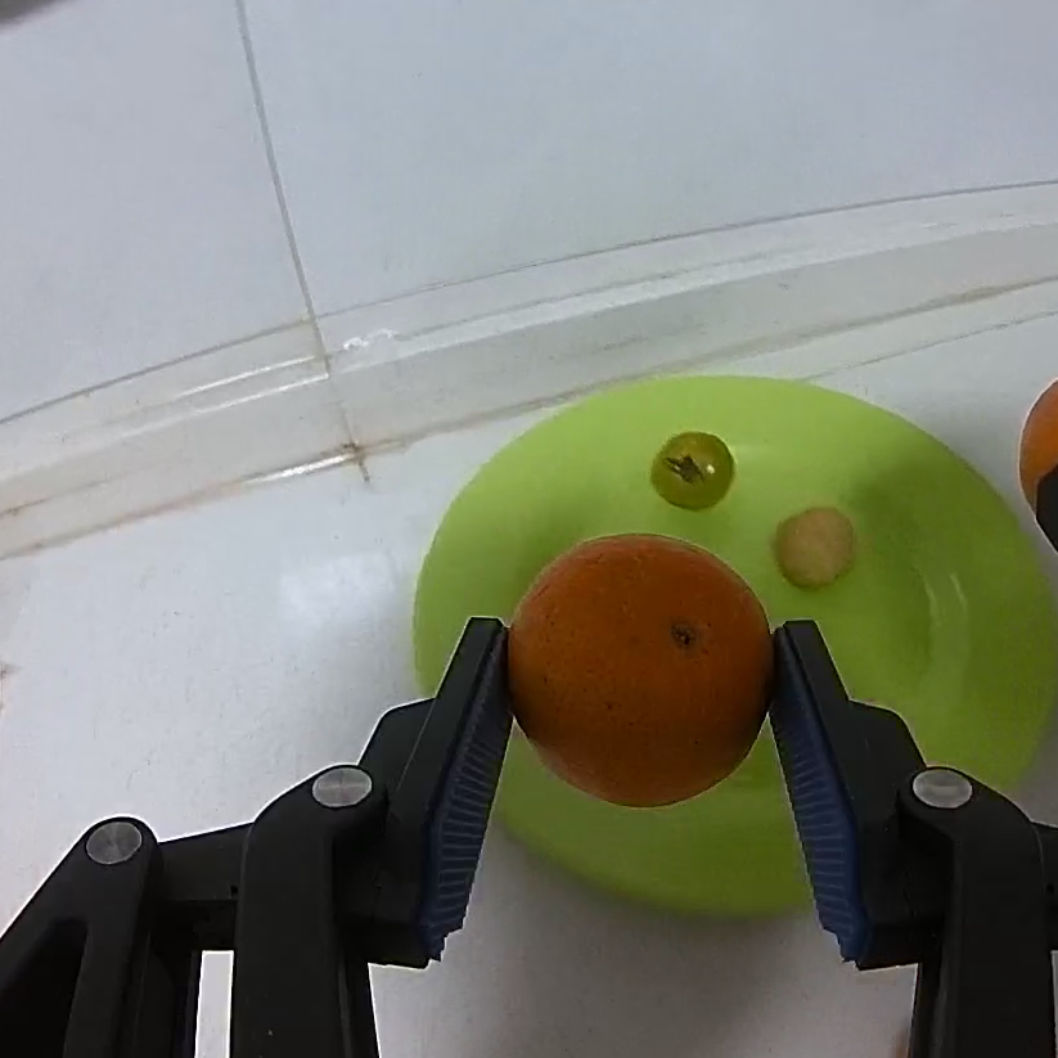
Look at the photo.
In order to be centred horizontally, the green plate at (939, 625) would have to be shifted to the left.
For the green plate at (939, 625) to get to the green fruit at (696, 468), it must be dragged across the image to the left.
